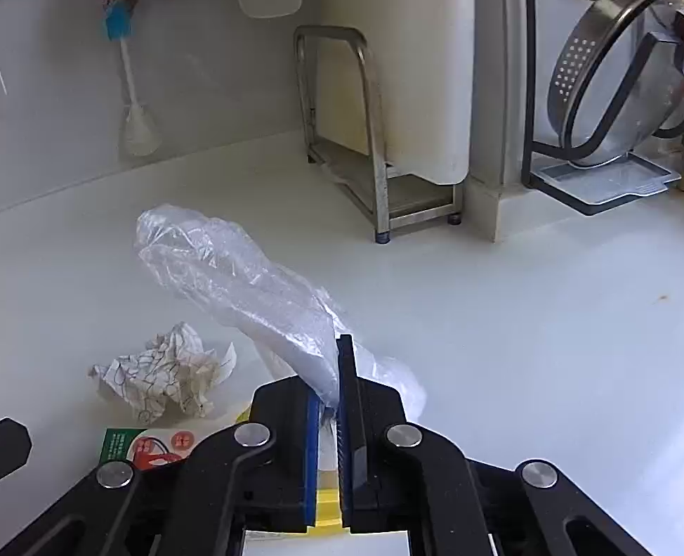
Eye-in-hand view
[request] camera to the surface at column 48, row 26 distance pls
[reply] 33.9 centimetres
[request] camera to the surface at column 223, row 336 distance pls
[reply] 28.2 centimetres
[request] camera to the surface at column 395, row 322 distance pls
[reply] 28.1 centimetres
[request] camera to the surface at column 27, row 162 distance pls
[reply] 41.3 centimetres
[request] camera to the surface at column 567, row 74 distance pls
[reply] 23.4 centimetres
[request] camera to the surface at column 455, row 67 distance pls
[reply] 21.9 centimetres
